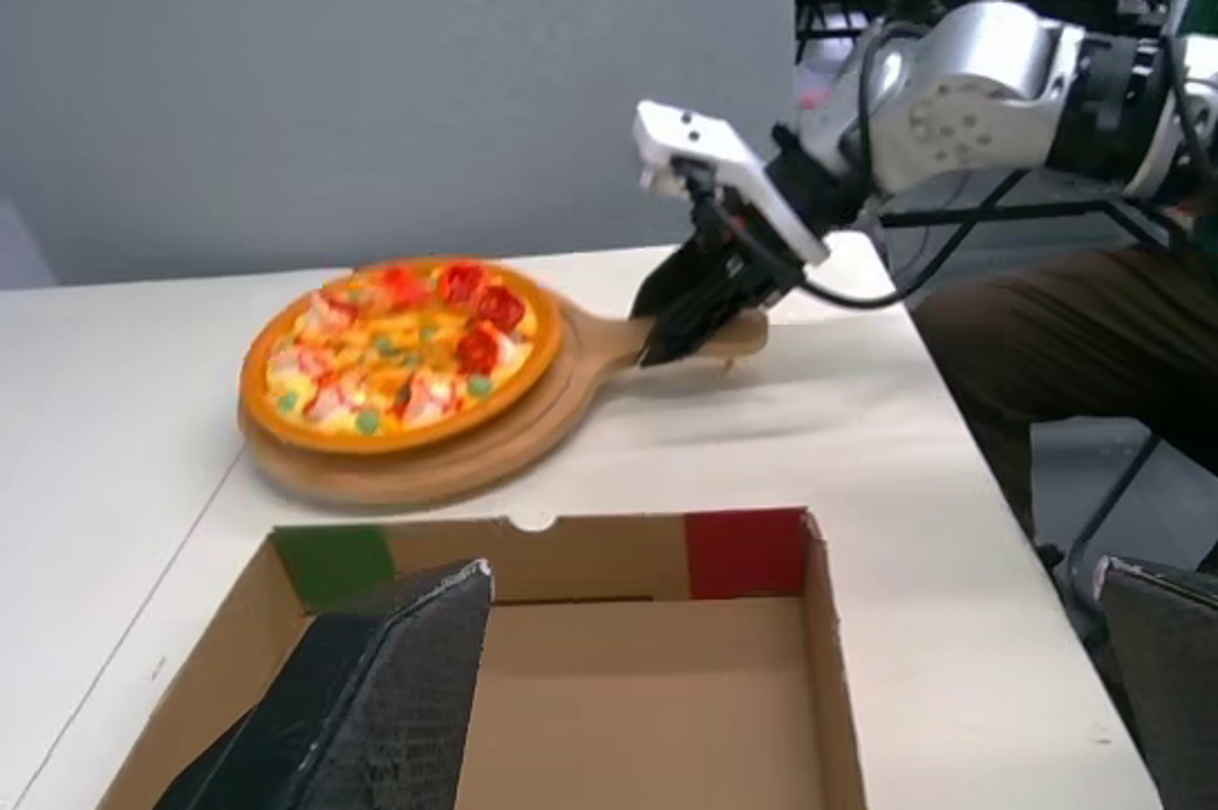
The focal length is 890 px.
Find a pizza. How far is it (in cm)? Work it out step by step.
Location: (395, 352)
Edge pixels: (263, 368), (550, 332)
Span in pixels = √((550 - 263)² + (368 - 332)²) = 289 px
True span ≈ 14.9 cm
Depth = focal length · true span / span in pixels = 890 · 14.9 / 289 = 45.9 cm
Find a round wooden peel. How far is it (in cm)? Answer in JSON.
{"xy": [455, 468], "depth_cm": 41.4}
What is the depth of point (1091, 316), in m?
0.996
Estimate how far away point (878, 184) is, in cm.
41.2
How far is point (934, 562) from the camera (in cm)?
37.6
